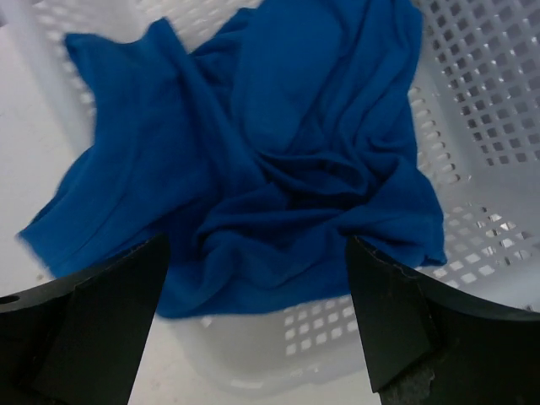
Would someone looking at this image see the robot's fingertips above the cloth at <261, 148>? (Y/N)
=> N
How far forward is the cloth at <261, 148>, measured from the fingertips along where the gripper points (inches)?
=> about 3.9 in
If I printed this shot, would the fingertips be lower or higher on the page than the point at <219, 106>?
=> lower
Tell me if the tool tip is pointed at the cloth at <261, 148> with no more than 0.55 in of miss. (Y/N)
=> N
